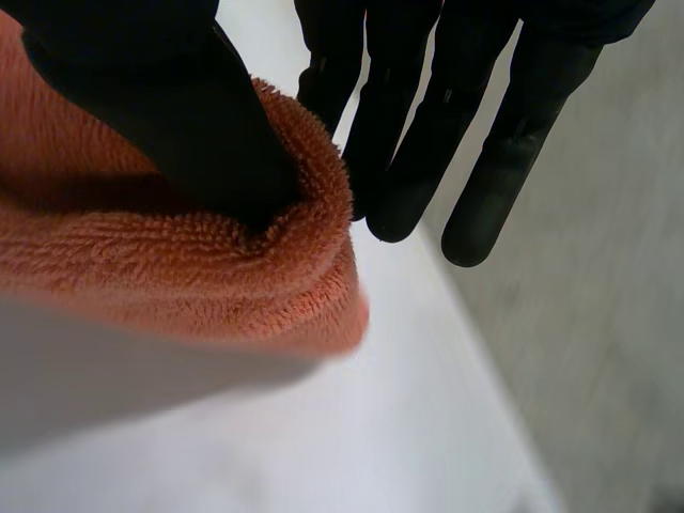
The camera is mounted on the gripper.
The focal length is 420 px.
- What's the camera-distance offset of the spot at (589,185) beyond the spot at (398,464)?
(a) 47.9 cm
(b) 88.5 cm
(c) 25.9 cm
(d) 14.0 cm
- (c)
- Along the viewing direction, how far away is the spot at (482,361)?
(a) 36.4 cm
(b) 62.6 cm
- (b)
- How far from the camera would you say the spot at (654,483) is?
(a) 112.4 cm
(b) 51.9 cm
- (b)
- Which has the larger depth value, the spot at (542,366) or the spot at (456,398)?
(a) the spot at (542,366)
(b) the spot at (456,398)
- (a)
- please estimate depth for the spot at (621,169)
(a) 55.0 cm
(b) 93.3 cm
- (a)
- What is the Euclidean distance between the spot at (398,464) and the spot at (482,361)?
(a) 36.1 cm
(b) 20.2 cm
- (a)
